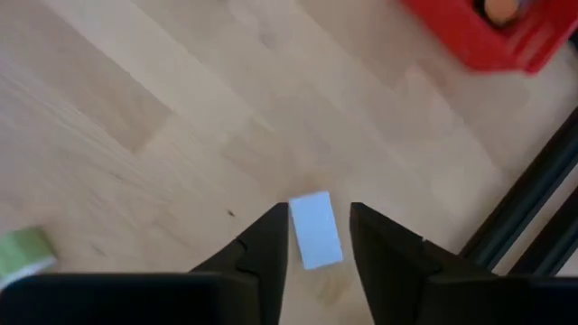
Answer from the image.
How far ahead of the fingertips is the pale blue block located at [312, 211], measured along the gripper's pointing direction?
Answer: 12.0 centimetres.
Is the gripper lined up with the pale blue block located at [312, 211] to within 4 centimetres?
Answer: No.
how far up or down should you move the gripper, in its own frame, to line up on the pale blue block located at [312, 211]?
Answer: 6.7 centimetres down.
